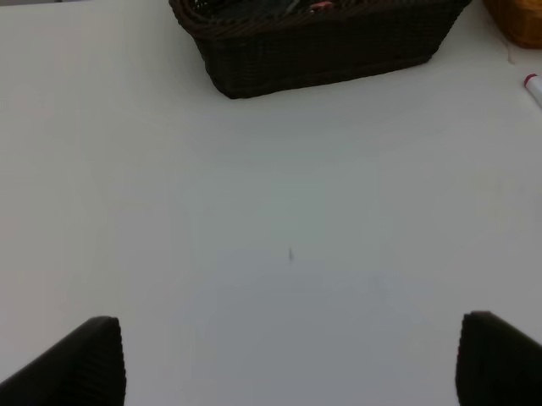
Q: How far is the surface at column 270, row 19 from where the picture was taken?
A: about 43.5 cm
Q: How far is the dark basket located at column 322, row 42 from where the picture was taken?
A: about 47.0 cm
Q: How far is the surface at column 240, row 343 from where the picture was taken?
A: about 36.0 cm
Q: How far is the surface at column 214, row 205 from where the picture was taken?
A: about 43.6 cm
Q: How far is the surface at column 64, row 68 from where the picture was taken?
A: about 54.4 cm
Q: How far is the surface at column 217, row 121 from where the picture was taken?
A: about 49.8 cm
